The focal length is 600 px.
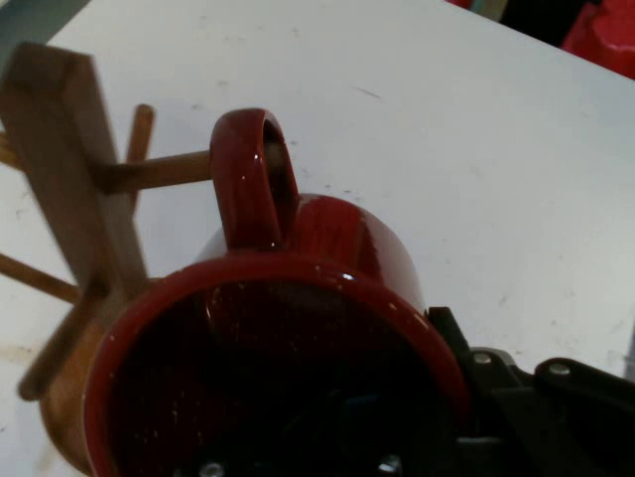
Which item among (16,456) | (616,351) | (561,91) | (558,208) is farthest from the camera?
(561,91)

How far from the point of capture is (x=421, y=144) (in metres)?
0.574

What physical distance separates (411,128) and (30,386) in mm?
445

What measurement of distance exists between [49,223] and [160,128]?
353 millimetres

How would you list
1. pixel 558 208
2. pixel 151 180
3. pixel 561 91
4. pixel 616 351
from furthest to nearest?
pixel 561 91
pixel 558 208
pixel 616 351
pixel 151 180

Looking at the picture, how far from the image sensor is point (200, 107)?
56.8cm

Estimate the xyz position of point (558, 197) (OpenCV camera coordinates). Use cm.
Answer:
(22.2, -3.8, 56.0)

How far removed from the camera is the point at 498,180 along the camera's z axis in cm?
56.2

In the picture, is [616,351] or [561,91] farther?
[561,91]

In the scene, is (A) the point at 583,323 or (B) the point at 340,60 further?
(B) the point at 340,60

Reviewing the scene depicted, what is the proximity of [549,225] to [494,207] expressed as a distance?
50mm

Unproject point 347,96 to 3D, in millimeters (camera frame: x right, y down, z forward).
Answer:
(29, -139, 594)

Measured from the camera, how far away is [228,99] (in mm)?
576

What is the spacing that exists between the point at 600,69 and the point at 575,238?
224 mm

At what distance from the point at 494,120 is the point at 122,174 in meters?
0.474

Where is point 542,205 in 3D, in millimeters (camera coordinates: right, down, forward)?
(205, -30, 554)

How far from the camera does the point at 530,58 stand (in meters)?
0.646

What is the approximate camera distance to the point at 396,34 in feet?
2.108

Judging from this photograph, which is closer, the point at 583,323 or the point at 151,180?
the point at 151,180

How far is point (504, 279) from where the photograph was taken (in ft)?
1.681

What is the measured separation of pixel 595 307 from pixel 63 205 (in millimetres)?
446

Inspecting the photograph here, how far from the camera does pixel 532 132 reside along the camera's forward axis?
1.951 feet

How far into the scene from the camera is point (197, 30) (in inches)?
24.21
